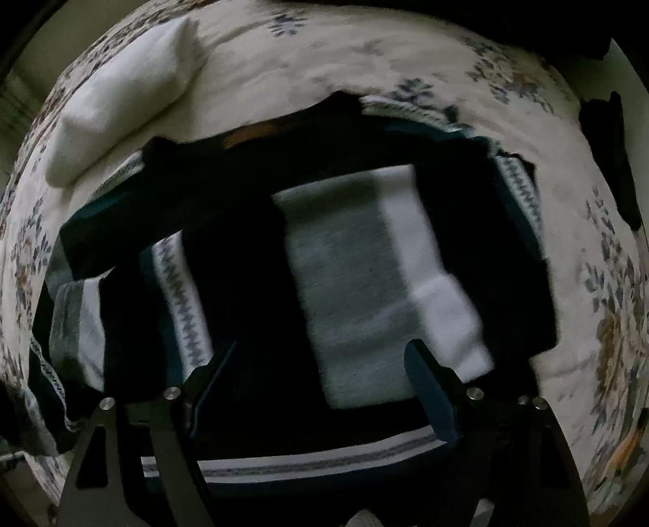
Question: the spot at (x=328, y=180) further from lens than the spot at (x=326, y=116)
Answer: no

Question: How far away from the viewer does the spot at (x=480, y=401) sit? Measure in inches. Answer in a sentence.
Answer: Relative to the camera, the spot at (x=480, y=401) sits at a depth of 2.6 inches.

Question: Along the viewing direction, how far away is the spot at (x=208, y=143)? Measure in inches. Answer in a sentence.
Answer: The picture puts the spot at (x=208, y=143) at a depth of 8.0 inches.

